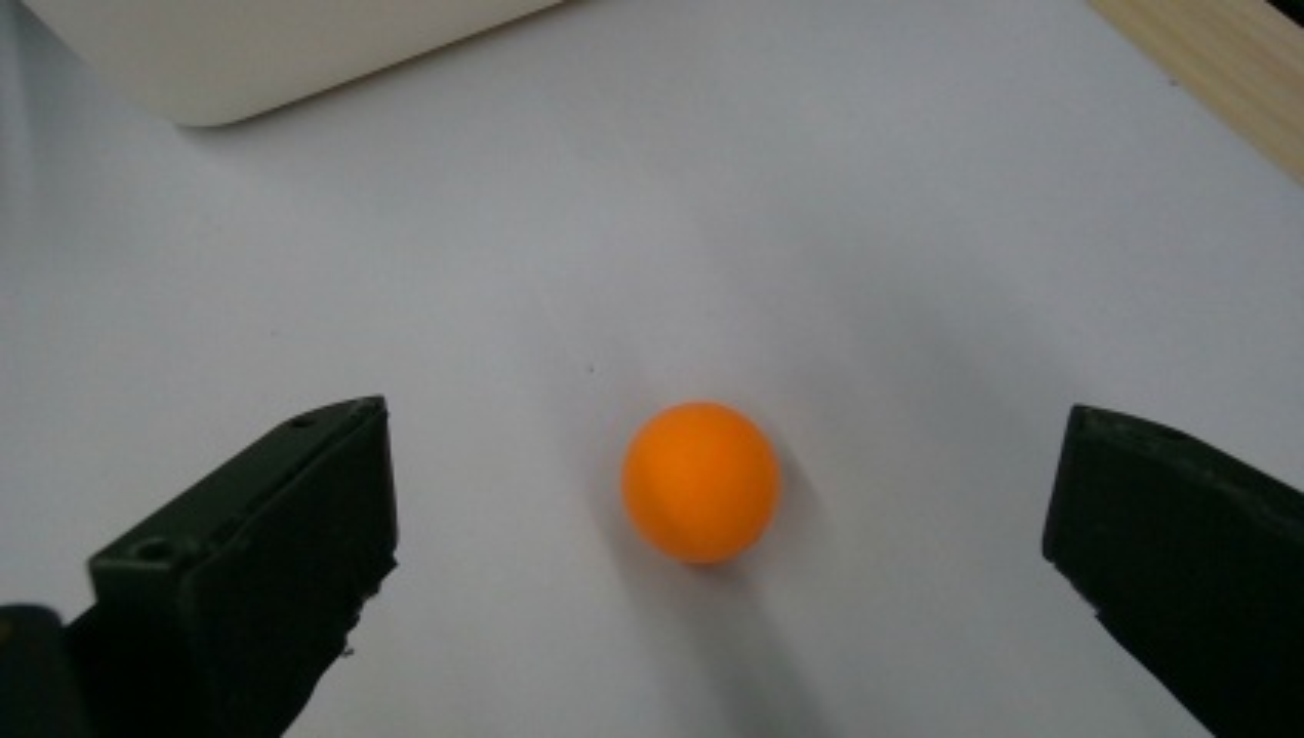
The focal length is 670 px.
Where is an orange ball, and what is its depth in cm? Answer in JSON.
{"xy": [699, 481], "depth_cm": 15.3}
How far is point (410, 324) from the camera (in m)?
0.21
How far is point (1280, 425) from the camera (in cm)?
19.3
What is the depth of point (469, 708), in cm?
16.9
